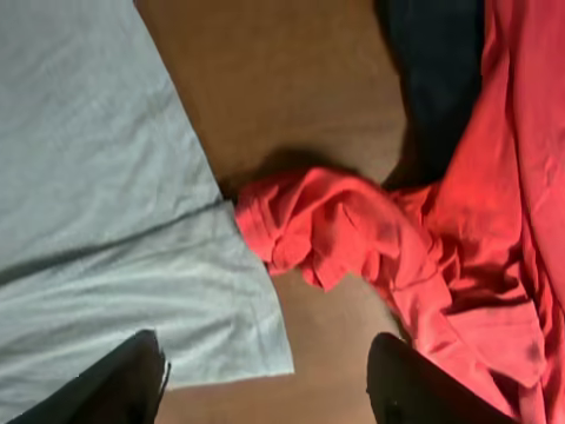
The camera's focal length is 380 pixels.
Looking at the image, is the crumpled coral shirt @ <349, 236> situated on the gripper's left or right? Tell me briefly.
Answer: I'm going with right.
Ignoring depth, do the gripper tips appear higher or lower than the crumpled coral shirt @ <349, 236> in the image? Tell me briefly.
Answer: In the image, the gripper tips appear lower than the crumpled coral shirt @ <349, 236>.
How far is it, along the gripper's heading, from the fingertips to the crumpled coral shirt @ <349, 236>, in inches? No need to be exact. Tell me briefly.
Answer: 6 inches ahead.
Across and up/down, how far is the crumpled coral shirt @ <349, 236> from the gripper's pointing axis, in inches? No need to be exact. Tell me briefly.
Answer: It's 2 inches right and 2 inches down.
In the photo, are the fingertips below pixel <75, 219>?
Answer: Yes.
